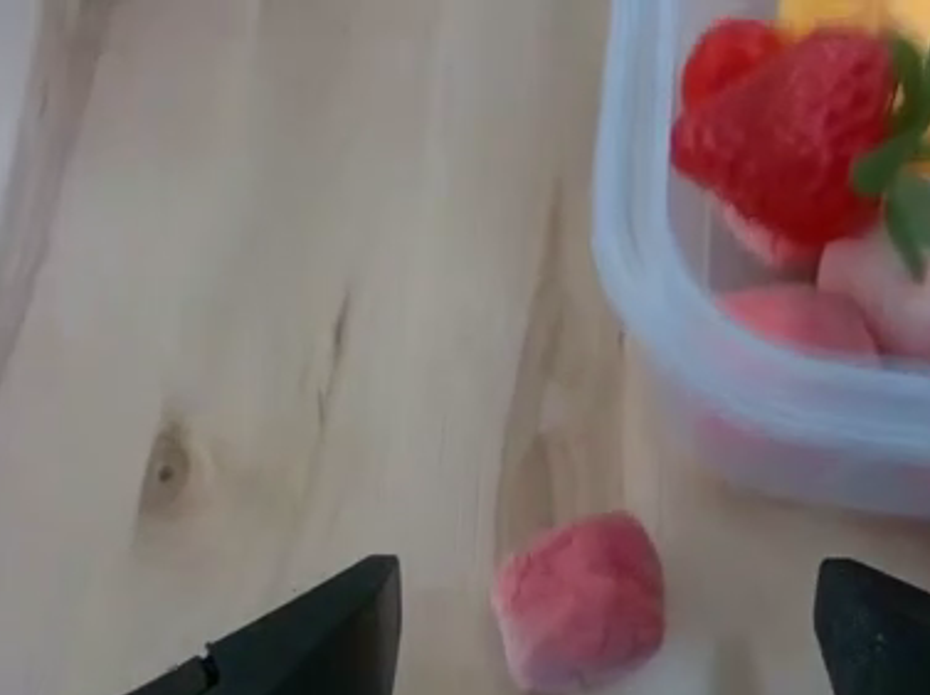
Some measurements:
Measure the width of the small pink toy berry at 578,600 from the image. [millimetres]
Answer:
roughly 27 mm
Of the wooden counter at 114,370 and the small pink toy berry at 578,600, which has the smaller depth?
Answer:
the small pink toy berry
